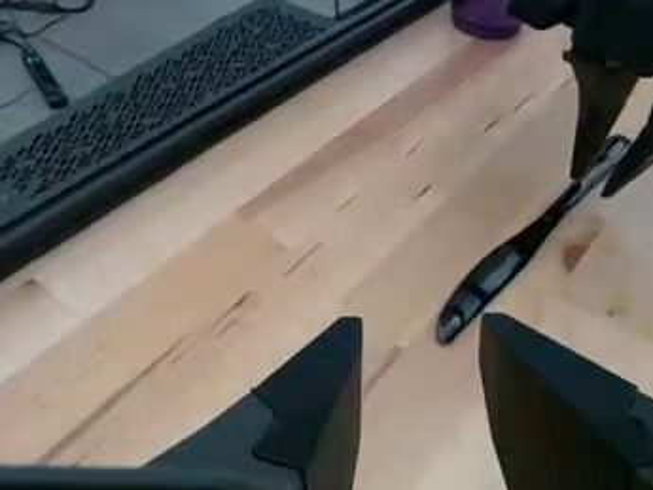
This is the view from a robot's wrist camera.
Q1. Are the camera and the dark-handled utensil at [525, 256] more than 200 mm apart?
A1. Yes.

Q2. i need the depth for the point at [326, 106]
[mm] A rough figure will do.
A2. 441

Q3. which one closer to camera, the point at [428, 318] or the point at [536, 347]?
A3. point at [536, 347]

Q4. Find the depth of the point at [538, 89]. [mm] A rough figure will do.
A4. 463

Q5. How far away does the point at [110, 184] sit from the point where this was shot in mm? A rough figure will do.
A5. 362

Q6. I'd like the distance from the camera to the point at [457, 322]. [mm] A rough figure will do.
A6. 313

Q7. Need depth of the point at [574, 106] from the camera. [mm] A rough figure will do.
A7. 451

